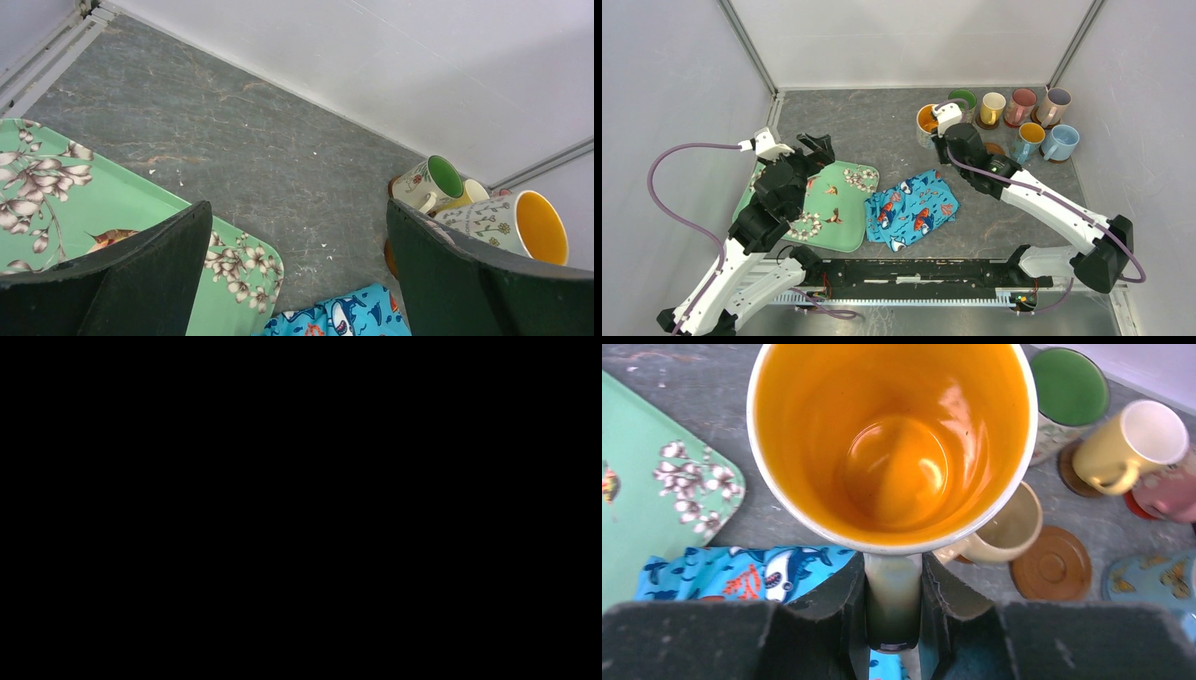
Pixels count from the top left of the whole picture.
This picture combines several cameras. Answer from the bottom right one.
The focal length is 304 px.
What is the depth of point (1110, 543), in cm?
42.1
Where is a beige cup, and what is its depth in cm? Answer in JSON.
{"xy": [1005, 527], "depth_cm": 35.5}
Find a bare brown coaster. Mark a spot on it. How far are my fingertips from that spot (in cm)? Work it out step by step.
Where the fingertips would meet: at (894, 547), depth ~ 15.0 cm
Bare brown coaster: at (1050, 564), depth ~ 39.7 cm
Ahead = object depth - fingertip depth = 39.7 - 15.0 = 24.7 cm
Right of the fingertips ~ 20.3 cm
Down from the fingertips ~ 5.2 cm
Total distance = sqrt(ahead**2 + right**2 + down**2) = sqrt(24.7**2 + 20.3**2 + 5.2**2) = 32.4 cm
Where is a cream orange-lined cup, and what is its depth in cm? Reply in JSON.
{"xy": [892, 443], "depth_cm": 15.3}
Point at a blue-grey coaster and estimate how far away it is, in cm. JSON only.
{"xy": [1148, 578], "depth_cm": 33.8}
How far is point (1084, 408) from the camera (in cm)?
34.0
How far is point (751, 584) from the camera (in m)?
0.335
